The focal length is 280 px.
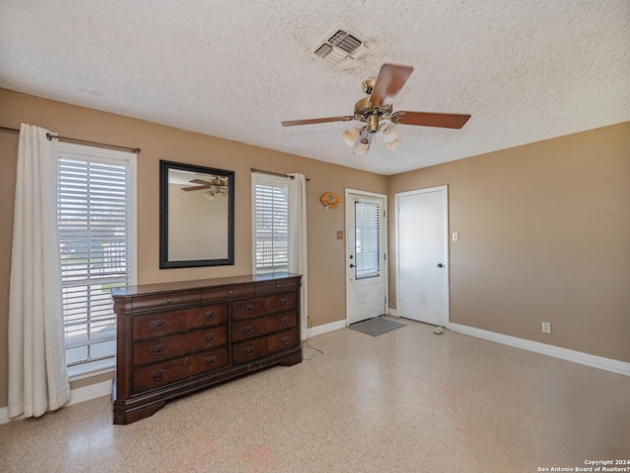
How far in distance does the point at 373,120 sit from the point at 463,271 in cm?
316

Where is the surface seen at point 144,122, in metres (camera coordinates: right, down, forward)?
(-1.67, -1.12, 2.73)

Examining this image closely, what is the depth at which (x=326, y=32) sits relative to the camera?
1596mm

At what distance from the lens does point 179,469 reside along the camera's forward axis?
1694mm

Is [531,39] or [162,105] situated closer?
[531,39]

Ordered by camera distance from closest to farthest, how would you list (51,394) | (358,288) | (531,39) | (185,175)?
1. (531,39)
2. (51,394)
3. (185,175)
4. (358,288)

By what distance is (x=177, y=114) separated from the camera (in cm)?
261

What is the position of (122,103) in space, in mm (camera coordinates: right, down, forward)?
(-1661, -1145, 2387)

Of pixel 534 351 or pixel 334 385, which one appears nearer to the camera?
pixel 334 385

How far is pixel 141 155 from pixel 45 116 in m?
0.71

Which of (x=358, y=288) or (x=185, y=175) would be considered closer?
(x=185, y=175)

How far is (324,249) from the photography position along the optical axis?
4.16 metres

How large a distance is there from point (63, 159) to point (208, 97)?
4.38ft

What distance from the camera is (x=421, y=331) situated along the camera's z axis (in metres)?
4.16

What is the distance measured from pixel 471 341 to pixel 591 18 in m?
3.45

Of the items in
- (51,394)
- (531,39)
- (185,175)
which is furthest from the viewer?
(185,175)

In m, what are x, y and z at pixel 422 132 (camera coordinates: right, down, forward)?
(1.17, -1.14, 3.03)

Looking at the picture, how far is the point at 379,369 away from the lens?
9.72 feet

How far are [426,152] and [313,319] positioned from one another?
110 inches

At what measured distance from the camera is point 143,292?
2241mm

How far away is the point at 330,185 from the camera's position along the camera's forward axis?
4243 mm

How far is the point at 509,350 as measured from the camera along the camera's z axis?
3415 millimetres

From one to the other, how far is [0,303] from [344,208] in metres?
3.81
